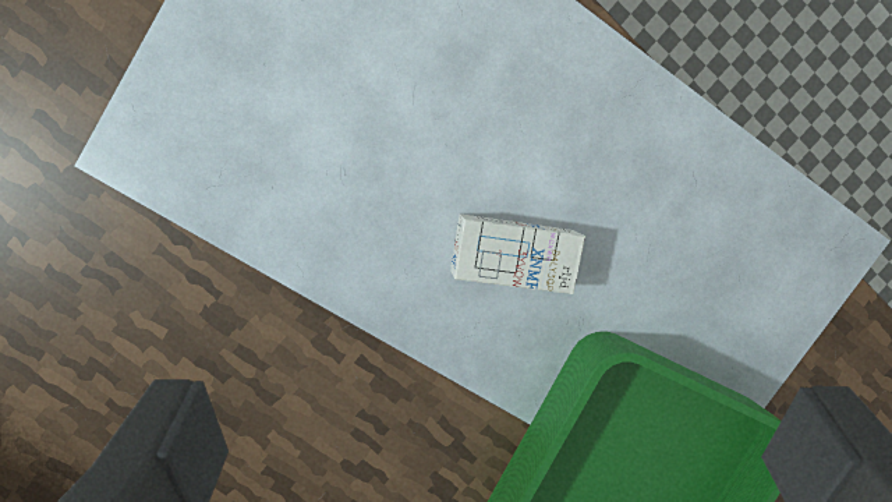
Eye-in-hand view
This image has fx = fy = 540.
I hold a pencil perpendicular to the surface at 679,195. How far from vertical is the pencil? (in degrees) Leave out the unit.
0

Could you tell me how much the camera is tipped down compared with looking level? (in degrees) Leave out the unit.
77

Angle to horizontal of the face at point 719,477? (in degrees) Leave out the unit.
1

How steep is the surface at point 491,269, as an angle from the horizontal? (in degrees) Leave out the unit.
0

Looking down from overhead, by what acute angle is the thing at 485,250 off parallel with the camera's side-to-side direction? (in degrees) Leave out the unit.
9

